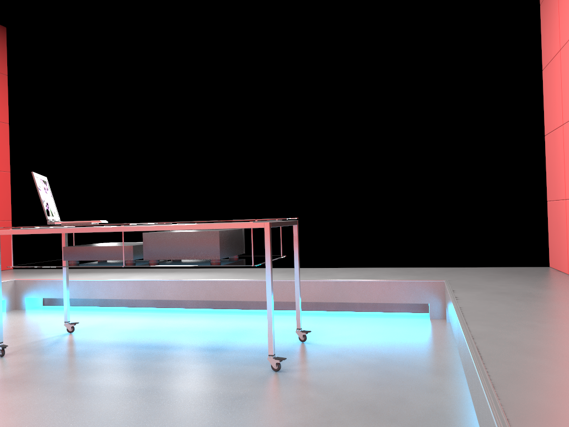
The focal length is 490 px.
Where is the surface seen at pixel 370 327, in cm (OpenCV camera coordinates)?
(53, 70, 304)

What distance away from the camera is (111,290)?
3.85 meters

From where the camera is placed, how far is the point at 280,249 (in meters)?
4.32

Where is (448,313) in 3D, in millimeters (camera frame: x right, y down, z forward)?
(952, 584, 2868)

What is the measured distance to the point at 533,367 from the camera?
4.56ft

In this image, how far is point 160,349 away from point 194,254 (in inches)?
23.5

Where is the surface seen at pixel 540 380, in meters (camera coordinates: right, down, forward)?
(0.66, 0.43, 1.28)

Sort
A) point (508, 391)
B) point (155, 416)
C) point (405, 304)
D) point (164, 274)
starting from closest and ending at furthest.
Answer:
point (508, 391) → point (155, 416) → point (405, 304) → point (164, 274)

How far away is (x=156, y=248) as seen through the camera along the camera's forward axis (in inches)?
100

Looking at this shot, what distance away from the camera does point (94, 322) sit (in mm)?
3471

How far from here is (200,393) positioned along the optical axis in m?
1.98

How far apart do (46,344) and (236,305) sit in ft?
4.51

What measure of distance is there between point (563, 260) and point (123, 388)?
2.94 meters

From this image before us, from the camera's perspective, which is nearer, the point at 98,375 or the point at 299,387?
the point at 299,387

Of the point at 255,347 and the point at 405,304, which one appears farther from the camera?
the point at 405,304

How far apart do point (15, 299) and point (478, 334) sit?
12.3ft

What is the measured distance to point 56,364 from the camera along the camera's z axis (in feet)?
8.05

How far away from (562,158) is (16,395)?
135 inches

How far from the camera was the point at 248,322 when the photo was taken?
3303 mm

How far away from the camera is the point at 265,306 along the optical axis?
12.2 feet

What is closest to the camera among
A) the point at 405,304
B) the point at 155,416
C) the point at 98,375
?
the point at 155,416

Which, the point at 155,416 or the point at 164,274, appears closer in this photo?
the point at 155,416

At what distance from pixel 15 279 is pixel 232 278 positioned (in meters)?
1.90
